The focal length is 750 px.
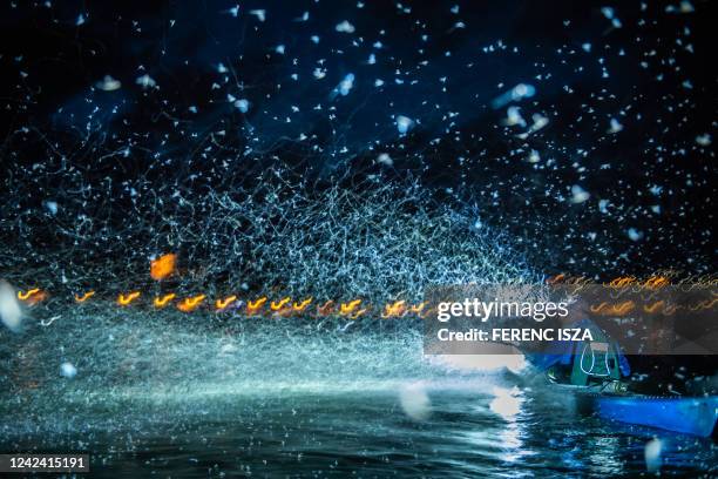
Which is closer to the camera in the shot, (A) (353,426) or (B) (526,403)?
(A) (353,426)

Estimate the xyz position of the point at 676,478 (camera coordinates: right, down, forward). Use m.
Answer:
(4.60, 3.46, 10.89)

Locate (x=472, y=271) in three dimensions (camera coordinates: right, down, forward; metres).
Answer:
(6.15, 1.75, 40.78)

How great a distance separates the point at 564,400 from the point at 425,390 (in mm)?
5154

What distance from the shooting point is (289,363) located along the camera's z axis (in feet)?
101

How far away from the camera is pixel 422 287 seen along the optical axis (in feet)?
161

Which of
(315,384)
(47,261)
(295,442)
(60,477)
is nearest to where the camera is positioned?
(60,477)

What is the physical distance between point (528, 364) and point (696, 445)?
1514 cm

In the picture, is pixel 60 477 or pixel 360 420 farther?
pixel 360 420

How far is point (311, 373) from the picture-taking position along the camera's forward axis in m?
27.9

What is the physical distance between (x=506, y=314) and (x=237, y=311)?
2580 centimetres

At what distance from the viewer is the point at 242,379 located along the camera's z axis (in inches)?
990

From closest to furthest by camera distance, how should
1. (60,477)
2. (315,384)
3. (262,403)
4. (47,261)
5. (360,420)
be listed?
(60,477)
(360,420)
(262,403)
(315,384)
(47,261)

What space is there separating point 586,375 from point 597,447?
712cm

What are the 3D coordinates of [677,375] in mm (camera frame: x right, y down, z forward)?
(11576, 4925, 27281)

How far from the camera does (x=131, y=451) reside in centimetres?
1205

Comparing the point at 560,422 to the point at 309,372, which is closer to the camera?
the point at 560,422

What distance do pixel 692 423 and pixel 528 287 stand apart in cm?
3920

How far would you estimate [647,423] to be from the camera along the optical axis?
15672mm

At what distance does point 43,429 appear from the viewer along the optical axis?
13.8m

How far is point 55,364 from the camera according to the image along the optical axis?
26.6 metres

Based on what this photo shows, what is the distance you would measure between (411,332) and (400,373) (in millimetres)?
16894

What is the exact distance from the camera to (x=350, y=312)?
2226 inches
